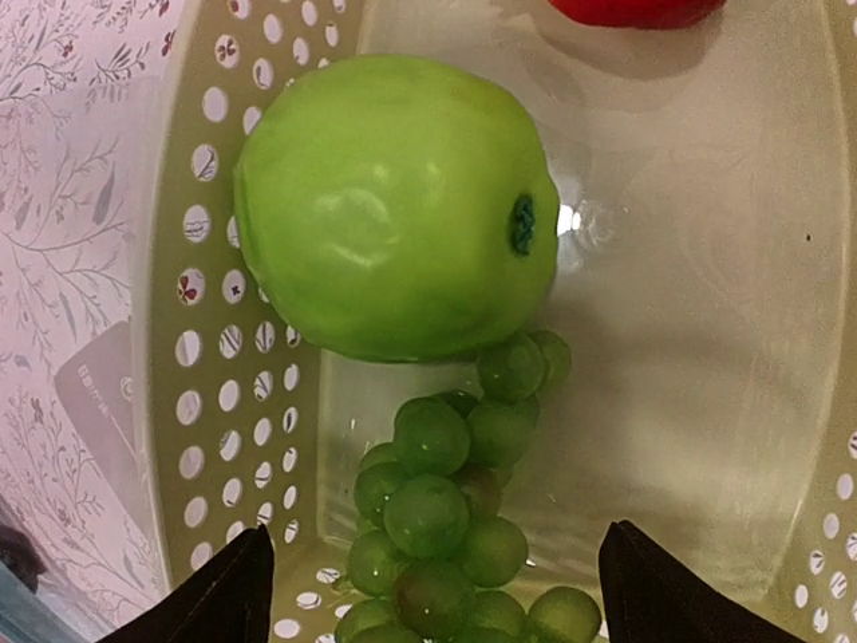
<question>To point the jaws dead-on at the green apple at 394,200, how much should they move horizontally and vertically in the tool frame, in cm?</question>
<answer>left 0.8 cm and up 7.3 cm</answer>
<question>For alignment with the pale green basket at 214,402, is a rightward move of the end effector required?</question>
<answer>no</answer>
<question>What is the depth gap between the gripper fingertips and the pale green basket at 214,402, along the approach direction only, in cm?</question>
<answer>2.8 cm</answer>
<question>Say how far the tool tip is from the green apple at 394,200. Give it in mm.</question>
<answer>75 mm</answer>
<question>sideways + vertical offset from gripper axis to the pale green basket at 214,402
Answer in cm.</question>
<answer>left 5.8 cm and up 2.1 cm</answer>
